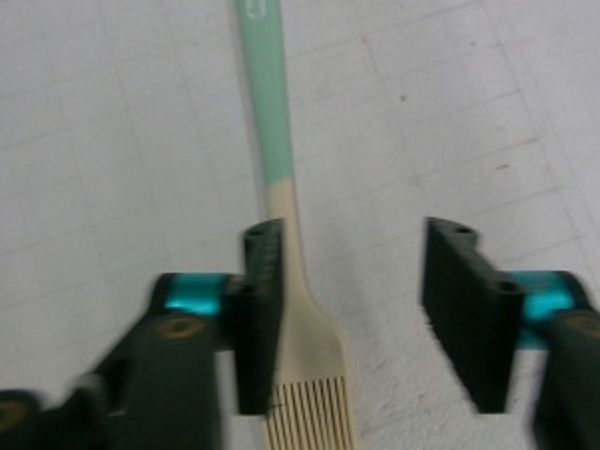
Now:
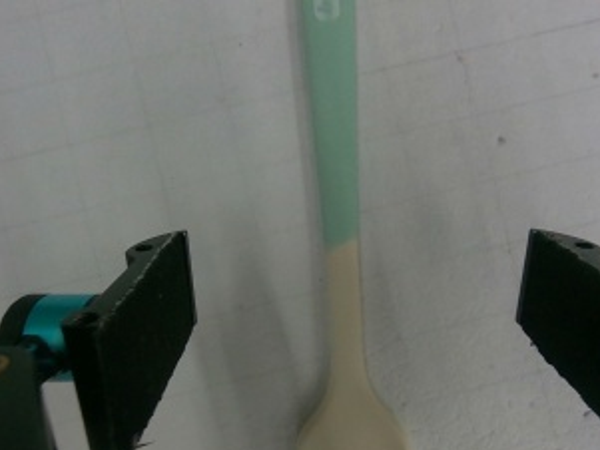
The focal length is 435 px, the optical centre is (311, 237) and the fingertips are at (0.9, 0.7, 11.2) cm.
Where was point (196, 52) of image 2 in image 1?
[161, 53]
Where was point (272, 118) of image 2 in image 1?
[221, 96]
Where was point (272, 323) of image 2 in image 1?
[229, 253]
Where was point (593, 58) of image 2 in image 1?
[469, 31]
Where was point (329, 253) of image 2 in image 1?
[271, 195]
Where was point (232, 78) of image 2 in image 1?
[189, 69]
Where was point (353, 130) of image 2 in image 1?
[285, 100]
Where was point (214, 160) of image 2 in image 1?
[178, 130]
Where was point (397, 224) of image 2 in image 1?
[324, 168]
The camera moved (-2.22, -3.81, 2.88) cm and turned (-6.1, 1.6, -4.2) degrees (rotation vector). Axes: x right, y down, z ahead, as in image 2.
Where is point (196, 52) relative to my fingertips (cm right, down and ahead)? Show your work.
In image 1: (161, 53)
Lens distortion: small
Without the rotation = (161, 53) rotated by (6.1, -1.6, 4.2) degrees = (155, -19)
Parallax in y = -19 − 52 = -71 px
Pixels from centre = -19 − 237 = -256 px
Depth = (focal length × move down − pixels from centre × move ahead) ÷ parallax = (435 × (-3.81) − (-256) × 2.88) ÷ (-71) = (-1657.35 − (-737.28)) ÷ (-71) = -920.07 ÷ (-71) = 13.0 cm
Right of the camera = (x − centre x) × depth ÷ focal length = (196 − 311) × 13.0 ÷ 435 = -3.4 cm
Down from the camera = (y − centre y) × depth ÷ focal length = (52 − 237) × 13.0 ÷ 435 = -5.5 cm
Offset = (right, down, depth) − fingertips = (-3.4, -5.5, 13.0) − (0.9, 0.7, 11.2) = (-4.3, -6.2, 1.8) cm
Between the fingers? no
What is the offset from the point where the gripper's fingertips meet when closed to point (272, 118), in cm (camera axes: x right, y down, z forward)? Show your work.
In image 1: (221, 96)
Lens distortion: small
Without the rotation = (221, 96) rotated by (6.1, -1.6, 4.2) degrees = (217, 35)
Parallax in y = 35 − 118 = -83 px
Pixels from centre = 35 − 237 = -202 px
Depth = (focal length × move down − pixels from centre × move ahead) ÷ parallax = (435 × (-3.81) − (-202) × 2.88) ÷ (-83) = (-1657.35 − (-581.76)) ÷ (-83) = -1075.59 ÷ (-83) = 13.0 cm
Right of the camera = (x − centre x) × depth ÷ focal length = (272 − 311) × 13.0 ÷ 435 = -1.2 cm
Down from the camera = (y − centre y) × depth ÷ focal length = (118 − 237) × 13.0 ÷ 435 = -3.6 cm
Offset = (right, down, depth) − fingertips = (-1.2, -3.6, 13.0) − (0.9, 0.7, 11.2) = (-2.1, -4.3, 1.8) cm
Between the fingers? no
